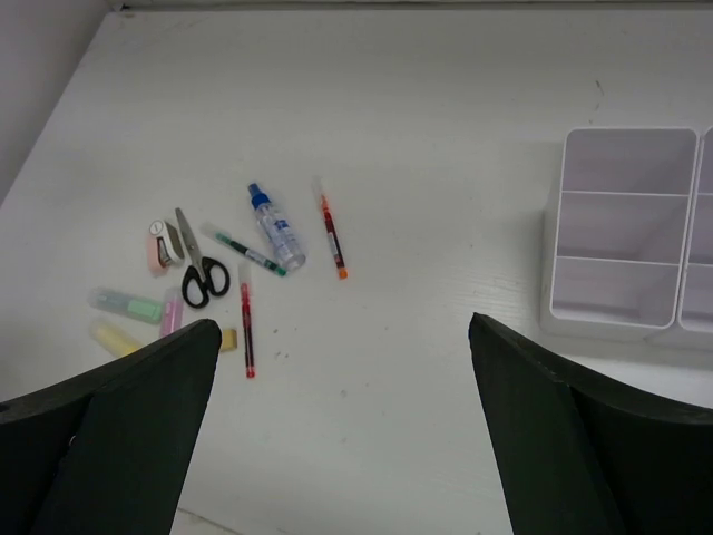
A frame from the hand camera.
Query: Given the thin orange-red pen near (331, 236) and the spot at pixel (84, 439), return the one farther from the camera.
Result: My answer is the thin orange-red pen near (331, 236).
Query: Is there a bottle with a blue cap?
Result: Yes, there is.
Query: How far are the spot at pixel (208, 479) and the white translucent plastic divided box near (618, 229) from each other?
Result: It comes to 478 mm.
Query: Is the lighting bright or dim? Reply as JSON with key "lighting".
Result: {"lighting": "dim"}
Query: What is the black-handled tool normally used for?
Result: Cutting paper or similar materials
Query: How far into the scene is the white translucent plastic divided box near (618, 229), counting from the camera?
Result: It's roughly 393 mm from the lens.
